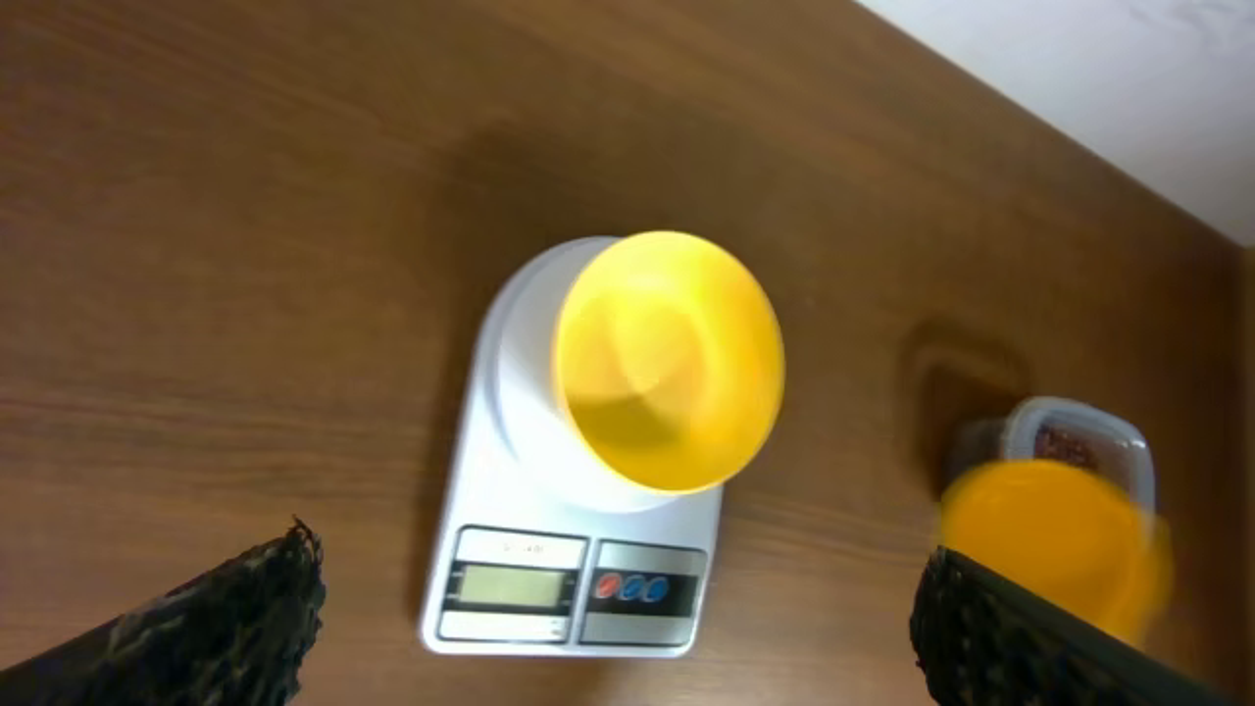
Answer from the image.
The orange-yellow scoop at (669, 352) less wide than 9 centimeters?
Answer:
nope
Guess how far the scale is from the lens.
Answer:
The camera is 32.5 centimeters from the scale.
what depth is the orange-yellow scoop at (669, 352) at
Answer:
I'd estimate 33.9 centimeters.
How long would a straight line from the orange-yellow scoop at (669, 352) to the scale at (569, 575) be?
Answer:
~12.6 centimeters
